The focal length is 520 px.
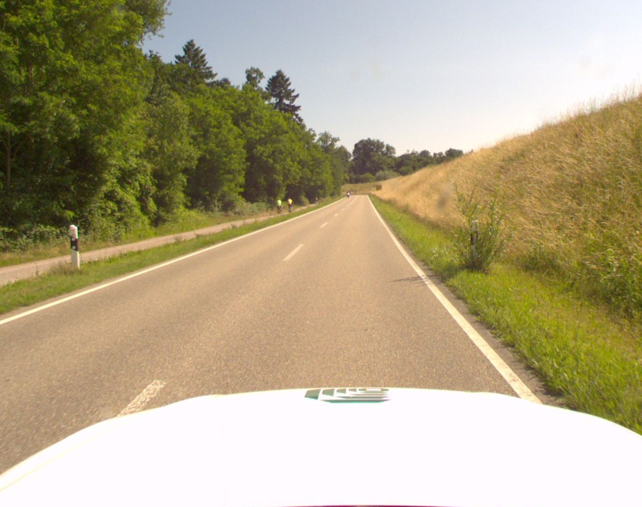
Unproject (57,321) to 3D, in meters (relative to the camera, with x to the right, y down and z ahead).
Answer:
(-3.26, 0.81, 6.71)

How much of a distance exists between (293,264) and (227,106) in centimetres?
4240

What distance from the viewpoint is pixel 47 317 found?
6948mm

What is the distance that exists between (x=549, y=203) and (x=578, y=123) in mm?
7276

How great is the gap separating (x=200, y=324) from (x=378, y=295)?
2752 mm

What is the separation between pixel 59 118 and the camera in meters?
18.4

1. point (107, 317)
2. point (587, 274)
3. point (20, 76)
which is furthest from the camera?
point (20, 76)

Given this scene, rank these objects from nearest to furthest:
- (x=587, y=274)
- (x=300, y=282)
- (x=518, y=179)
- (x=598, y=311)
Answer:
1. (x=598, y=311)
2. (x=587, y=274)
3. (x=300, y=282)
4. (x=518, y=179)

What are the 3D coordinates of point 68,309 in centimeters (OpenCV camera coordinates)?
(-350, 73, 749)

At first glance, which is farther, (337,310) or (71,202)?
(71,202)

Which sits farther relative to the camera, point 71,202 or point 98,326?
point 71,202

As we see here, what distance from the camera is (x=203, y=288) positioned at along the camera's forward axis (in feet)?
29.1

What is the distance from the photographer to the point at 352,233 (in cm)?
1971

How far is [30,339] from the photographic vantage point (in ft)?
19.4

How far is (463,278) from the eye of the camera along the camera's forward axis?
8046 mm

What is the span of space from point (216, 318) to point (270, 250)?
8.09 m

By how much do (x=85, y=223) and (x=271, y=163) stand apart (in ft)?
110

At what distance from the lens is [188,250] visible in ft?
48.6

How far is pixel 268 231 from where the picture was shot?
2247 centimetres

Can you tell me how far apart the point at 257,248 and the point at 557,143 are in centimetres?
1191

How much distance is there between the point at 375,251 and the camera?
13.8 m

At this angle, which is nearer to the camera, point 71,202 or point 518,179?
point 518,179

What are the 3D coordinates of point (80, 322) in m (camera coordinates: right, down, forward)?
(-2.93, 0.81, 6.59)
